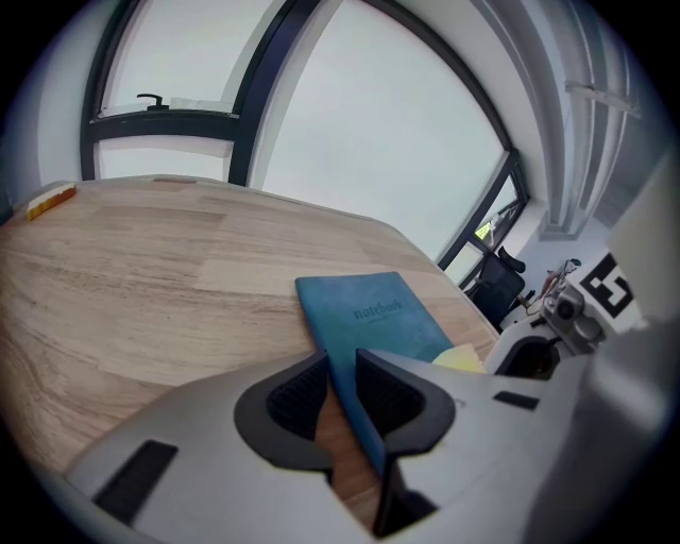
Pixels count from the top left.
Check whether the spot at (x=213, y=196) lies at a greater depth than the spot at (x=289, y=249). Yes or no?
Yes

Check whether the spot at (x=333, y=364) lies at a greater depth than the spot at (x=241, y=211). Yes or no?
No

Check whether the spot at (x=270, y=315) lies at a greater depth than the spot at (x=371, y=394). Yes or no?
Yes

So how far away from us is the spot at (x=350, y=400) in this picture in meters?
Maybe 0.088 m.

